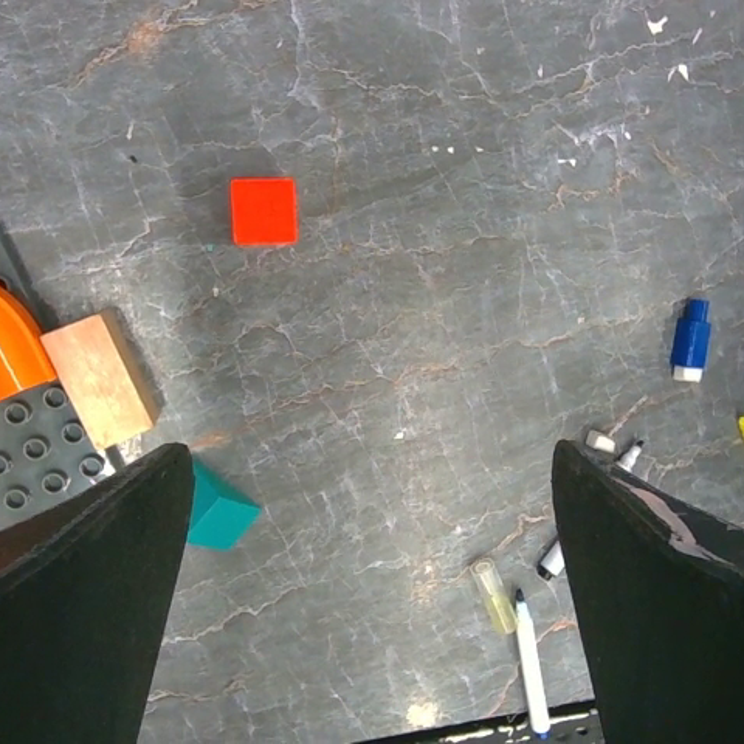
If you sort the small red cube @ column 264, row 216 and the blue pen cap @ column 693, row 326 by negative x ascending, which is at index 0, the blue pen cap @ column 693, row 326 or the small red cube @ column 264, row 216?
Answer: the blue pen cap
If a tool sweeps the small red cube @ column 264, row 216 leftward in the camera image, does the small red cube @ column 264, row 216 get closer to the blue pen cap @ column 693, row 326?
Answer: no
